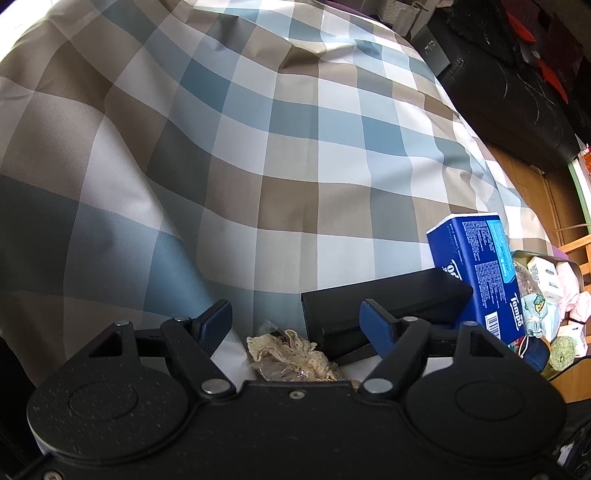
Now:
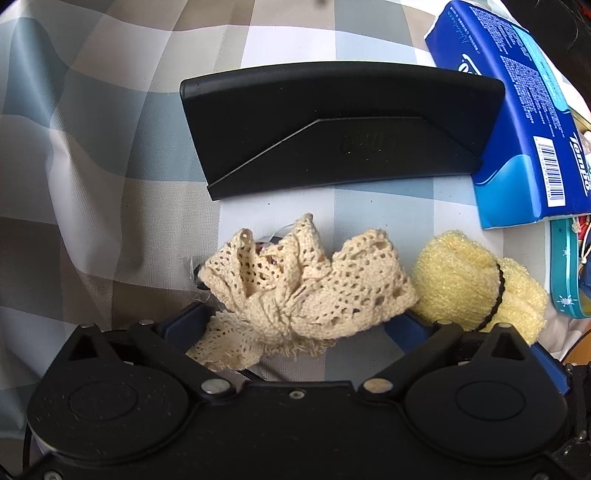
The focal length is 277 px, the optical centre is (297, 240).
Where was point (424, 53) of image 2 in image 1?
[425, 246]
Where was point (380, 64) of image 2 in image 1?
[412, 305]
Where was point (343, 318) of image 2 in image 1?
hidden
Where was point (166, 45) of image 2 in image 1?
[256, 244]
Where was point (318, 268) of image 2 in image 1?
hidden
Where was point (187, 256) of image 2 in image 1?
hidden
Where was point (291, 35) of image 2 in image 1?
[346, 245]
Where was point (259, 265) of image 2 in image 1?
hidden
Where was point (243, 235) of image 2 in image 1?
hidden
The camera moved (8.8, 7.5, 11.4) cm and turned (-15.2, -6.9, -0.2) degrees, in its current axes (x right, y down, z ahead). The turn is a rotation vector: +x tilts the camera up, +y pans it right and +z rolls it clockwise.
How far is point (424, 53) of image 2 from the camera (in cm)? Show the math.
In image 1: (425, 246)
Lens distortion: too large to triangulate
Depth by eye ≈ 16.1 cm
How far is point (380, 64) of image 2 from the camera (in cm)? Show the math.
In image 1: (412, 305)
Lens distortion: too large to triangulate
Depth by eye ≈ 9.8 cm
